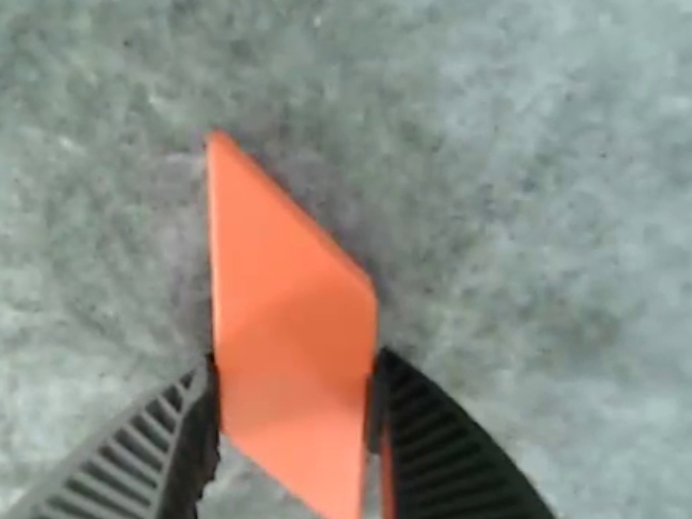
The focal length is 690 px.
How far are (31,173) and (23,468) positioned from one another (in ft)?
0.184

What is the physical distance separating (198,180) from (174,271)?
0.016 m

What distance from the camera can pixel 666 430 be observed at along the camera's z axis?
0.430ft

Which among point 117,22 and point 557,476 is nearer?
point 117,22

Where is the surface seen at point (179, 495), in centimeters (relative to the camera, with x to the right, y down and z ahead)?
(-2.3, 3.3, 9.4)

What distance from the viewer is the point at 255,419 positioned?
0.393ft

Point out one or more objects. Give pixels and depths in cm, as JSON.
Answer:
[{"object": "orange parallelogram", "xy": [293, 299], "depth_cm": 11.1}]

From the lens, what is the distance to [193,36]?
0.103 metres

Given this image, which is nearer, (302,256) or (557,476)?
(302,256)

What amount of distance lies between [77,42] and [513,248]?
0.247 feet

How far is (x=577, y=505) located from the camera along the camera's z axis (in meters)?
0.135

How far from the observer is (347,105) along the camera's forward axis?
108mm

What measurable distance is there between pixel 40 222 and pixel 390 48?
2.42 inches

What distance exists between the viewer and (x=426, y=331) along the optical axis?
121 millimetres

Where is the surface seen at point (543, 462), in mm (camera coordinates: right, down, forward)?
(37, 38, 132)

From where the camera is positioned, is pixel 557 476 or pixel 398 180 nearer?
pixel 398 180

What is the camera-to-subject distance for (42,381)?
0.390ft

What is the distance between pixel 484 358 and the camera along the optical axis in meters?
0.123
